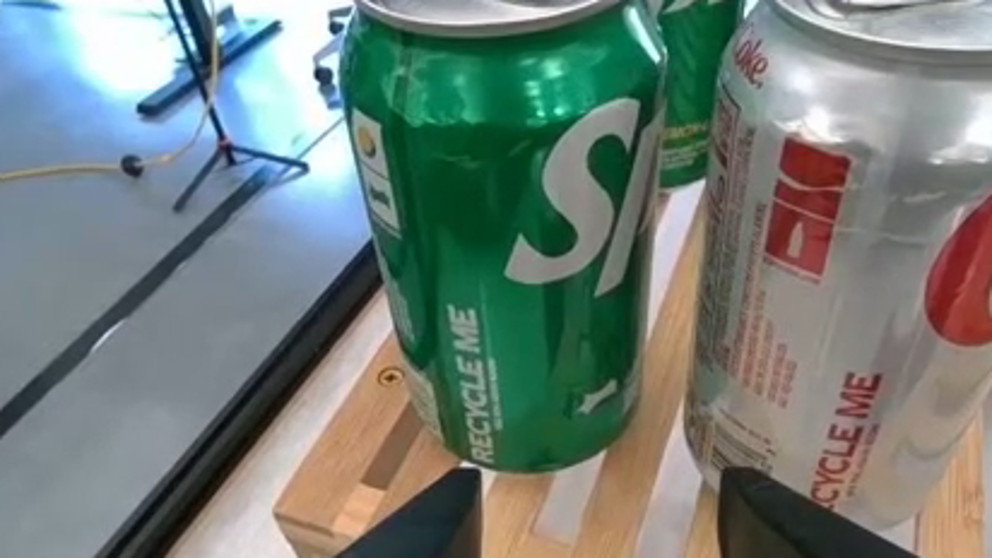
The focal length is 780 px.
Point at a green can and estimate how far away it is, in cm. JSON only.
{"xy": [502, 200], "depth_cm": 14.3}
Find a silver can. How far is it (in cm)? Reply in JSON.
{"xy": [899, 222], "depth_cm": 12.0}
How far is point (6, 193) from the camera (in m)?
2.40
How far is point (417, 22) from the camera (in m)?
0.13
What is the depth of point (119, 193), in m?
2.34
